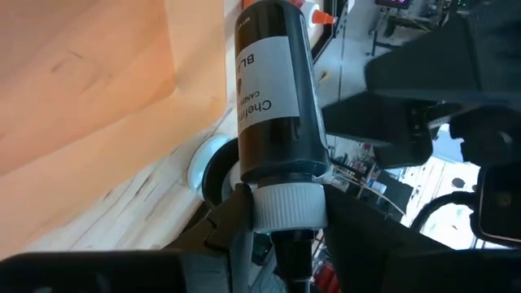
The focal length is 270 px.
distance gripper fingertips→the white cap at 288,203?
Answer:
2.0 centimeters.
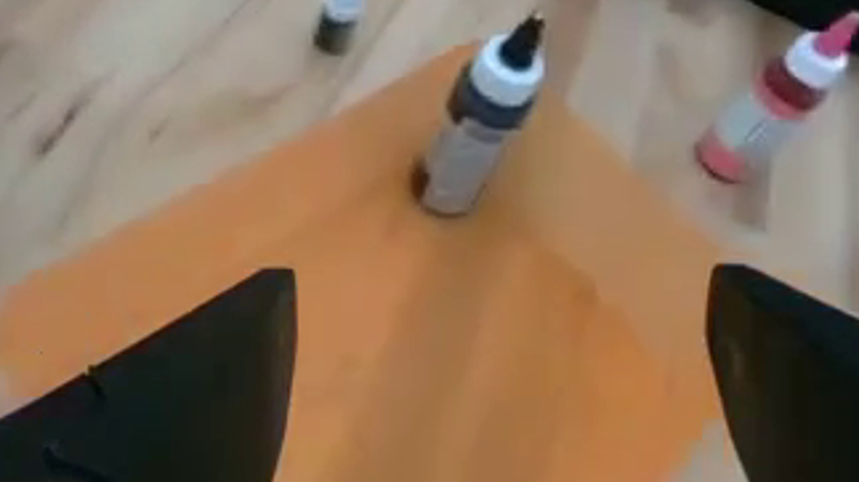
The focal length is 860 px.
distance gripper fingertips→the dark food coloring bottle at 498,81?
Answer:
25.1 centimeters.
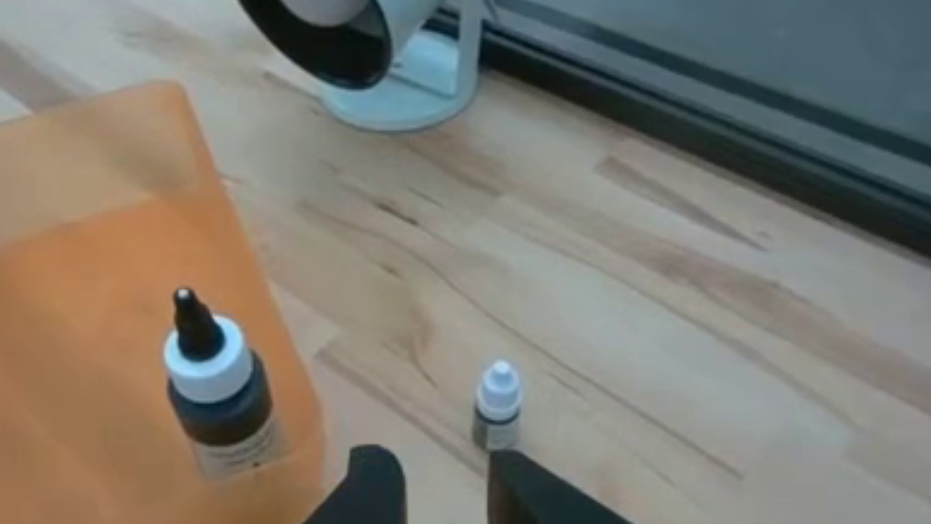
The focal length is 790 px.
distance gripper fingertips→the white cap at 500,394?
Answer:
21.0 centimeters.
